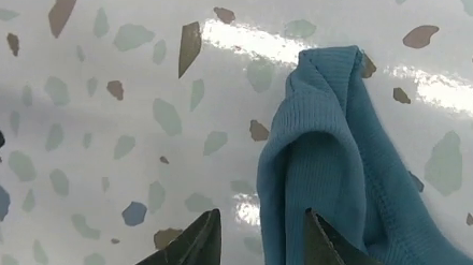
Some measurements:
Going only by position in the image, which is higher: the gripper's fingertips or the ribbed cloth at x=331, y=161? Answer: the ribbed cloth at x=331, y=161
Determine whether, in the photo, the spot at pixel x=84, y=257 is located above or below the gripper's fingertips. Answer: below
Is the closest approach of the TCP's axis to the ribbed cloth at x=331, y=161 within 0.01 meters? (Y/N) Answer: N
